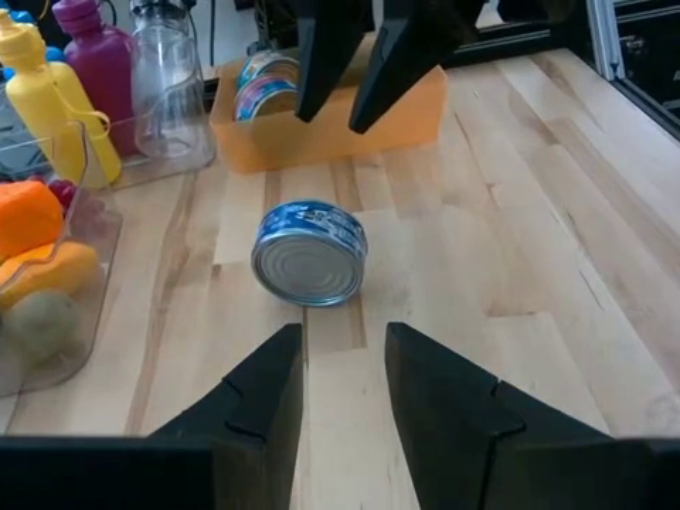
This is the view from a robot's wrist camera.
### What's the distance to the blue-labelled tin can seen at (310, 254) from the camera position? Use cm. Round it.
32cm

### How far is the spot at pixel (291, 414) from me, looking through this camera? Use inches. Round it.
3in

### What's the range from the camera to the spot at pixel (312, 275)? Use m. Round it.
0.34m

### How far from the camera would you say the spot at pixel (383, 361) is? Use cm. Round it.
32cm

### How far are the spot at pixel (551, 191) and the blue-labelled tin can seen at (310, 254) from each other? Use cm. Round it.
24cm

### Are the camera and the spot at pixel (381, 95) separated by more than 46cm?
Nope

